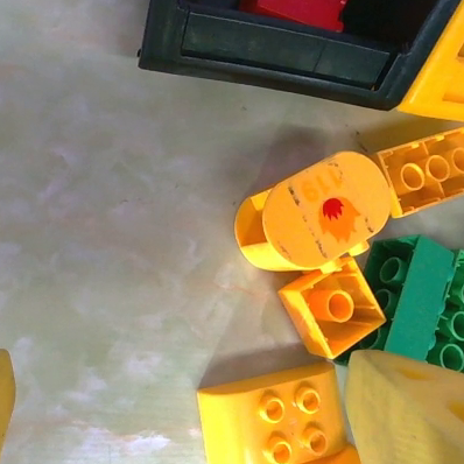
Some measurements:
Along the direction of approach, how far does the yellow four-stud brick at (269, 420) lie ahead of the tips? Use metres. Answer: around 0.045 metres
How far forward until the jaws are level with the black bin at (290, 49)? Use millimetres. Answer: around 129 millimetres
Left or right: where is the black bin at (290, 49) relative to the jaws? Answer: right
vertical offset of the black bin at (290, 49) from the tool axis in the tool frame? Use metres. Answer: 0.035 metres up
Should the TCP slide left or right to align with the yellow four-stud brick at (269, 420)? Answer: right
